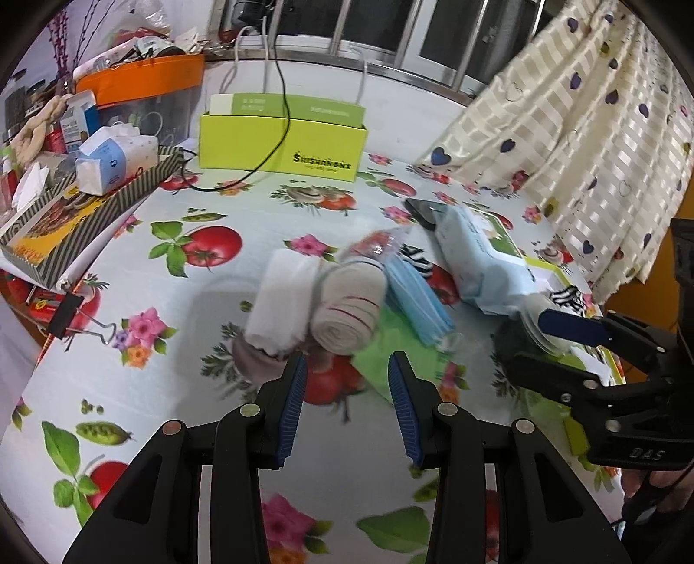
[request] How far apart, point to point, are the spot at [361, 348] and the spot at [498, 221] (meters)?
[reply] 0.259
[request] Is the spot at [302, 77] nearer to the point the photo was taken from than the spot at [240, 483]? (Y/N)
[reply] N
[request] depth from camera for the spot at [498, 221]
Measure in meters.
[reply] 0.298
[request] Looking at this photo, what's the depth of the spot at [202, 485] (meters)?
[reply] 0.112
